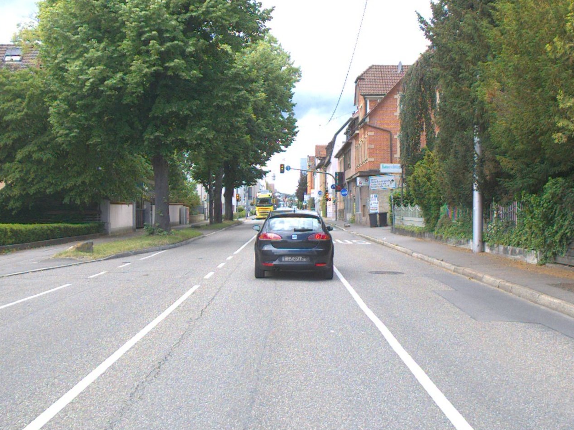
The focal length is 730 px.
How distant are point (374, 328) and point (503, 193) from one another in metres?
14.0

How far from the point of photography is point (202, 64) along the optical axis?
33.2m

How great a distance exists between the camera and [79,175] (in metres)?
38.8

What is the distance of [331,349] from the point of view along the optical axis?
809 cm

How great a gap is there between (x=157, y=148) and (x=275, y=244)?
18.7 metres

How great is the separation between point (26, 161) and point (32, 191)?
71.5 inches

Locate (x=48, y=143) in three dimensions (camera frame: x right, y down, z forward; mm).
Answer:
(-11729, -3367, 36127)

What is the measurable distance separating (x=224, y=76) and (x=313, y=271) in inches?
789

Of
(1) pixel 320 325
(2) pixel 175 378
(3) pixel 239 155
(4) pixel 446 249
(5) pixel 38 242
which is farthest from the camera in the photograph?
(3) pixel 239 155

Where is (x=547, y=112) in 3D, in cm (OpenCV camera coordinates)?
(426, -159, 1195)

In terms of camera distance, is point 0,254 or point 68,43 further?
point 68,43

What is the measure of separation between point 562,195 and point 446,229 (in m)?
12.4

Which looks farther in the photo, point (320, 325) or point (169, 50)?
point (169, 50)

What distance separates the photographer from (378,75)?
60.0m

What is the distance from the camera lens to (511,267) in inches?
677

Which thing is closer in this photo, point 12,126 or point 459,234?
point 459,234

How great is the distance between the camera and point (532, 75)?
469 inches

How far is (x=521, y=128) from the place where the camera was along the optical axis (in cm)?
1308

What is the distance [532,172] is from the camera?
57.9 ft

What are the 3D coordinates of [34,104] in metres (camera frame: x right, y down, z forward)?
(-12.56, -5.23, 36.45)

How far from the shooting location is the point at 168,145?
32335mm

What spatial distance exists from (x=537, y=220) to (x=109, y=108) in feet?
79.4

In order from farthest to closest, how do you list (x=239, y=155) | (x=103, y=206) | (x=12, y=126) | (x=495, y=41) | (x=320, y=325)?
(x=239, y=155) > (x=103, y=206) > (x=12, y=126) > (x=495, y=41) > (x=320, y=325)
